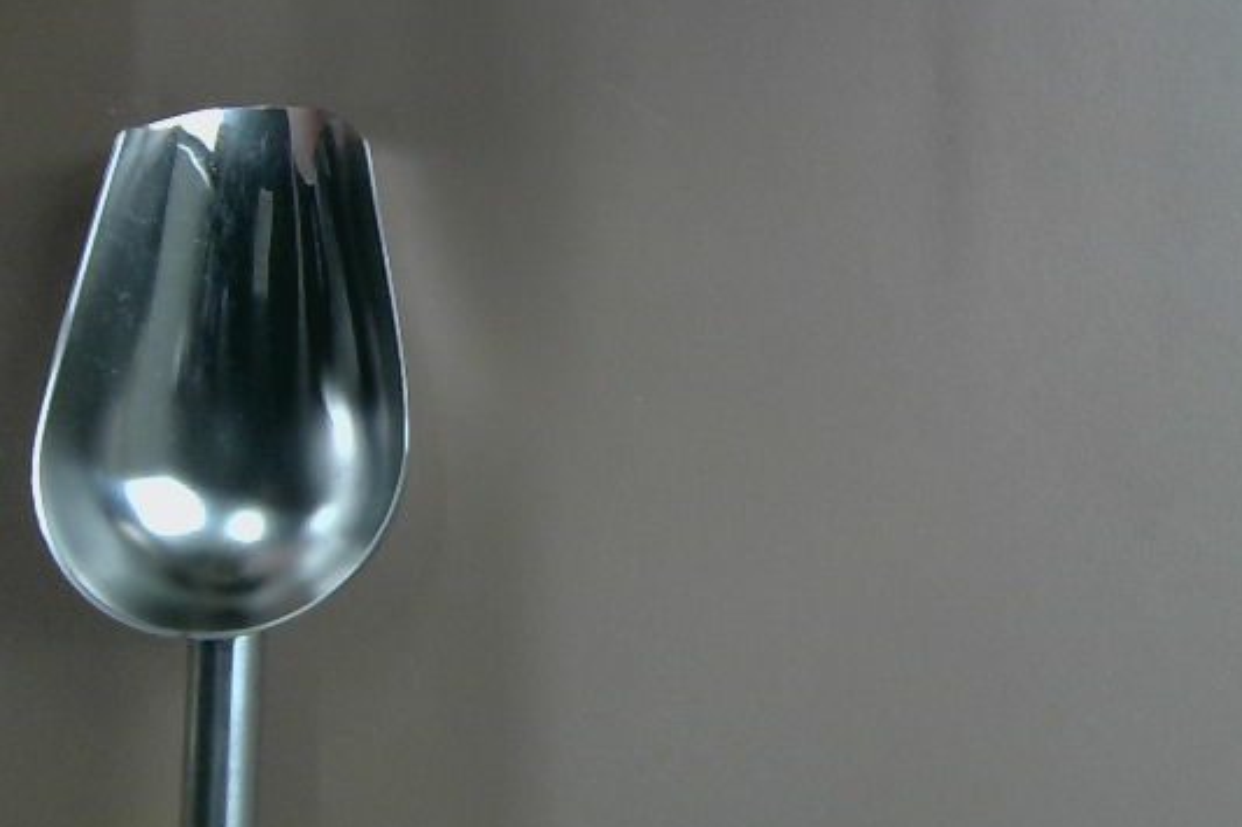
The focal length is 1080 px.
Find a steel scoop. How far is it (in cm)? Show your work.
Pixel: (222, 376)
Edges: (35, 440), (386, 527)
Size in pixels = sqrt((386 - 35)^2 + (527 - 440)^2) = 362 px
True size ≈ 9.6 cm
Depth = focal length * true size / size in pixels = 1080 * 9.6 / 362 = 28.6 cm
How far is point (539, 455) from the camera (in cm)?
33.0
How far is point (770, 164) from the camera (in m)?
0.33
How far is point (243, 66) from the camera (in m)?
0.32
